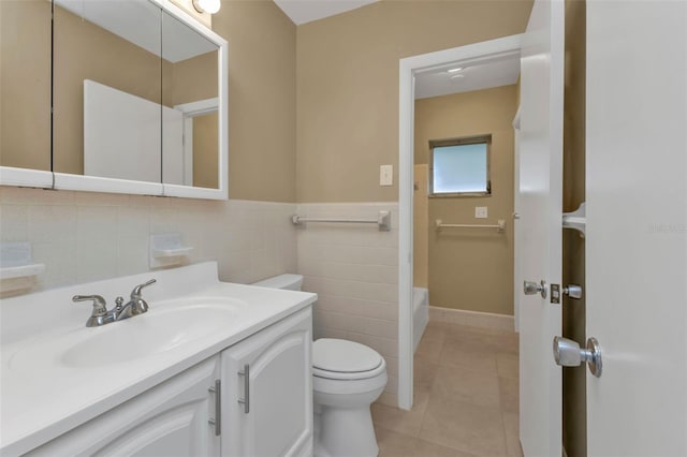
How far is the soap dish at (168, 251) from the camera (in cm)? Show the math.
Edges: (149, 249), (192, 249)
Physical span ≈ 17.1 cm
Span in the image = 192 - 149 = 43 px
Focal length ≈ 300 px
Distance from the camera = focal length × physical span / span in the image = 300 × 17.1 / 43 = 119.3 cm
